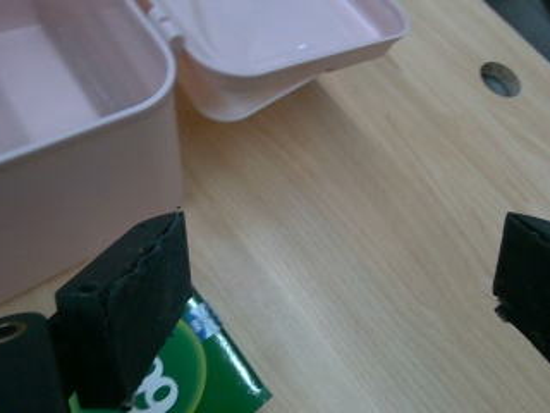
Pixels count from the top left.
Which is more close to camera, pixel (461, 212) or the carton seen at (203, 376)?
Pretty sure it's the carton seen at (203, 376).
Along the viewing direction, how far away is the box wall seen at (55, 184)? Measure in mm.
Its depth is about 174 millimetres.
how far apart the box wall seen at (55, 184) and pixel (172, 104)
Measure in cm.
That's roughly 6.3 centimetres.
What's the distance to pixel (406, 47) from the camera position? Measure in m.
It's roughly 0.388 metres from the lens.
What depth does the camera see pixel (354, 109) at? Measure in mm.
Close to 342 millimetres.
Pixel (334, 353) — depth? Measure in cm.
25.0 centimetres, roughly.
